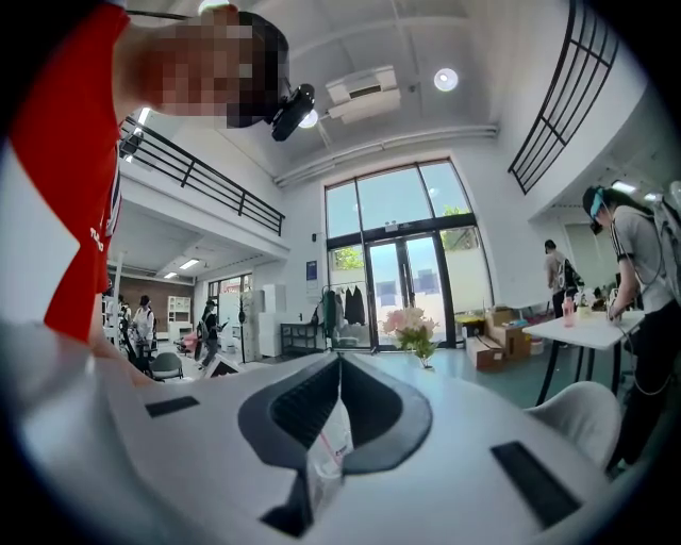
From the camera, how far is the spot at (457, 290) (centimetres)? Looks like 284.7 cm.
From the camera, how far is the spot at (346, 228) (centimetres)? Looks like 389.6 cm.
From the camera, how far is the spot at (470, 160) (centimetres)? Looks like 276.8 cm.
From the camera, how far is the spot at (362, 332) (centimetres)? Looks like 333.7 cm.
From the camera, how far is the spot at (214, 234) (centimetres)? Looks like 243.0 cm.
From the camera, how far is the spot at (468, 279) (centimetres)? Looks like 278.9 cm.
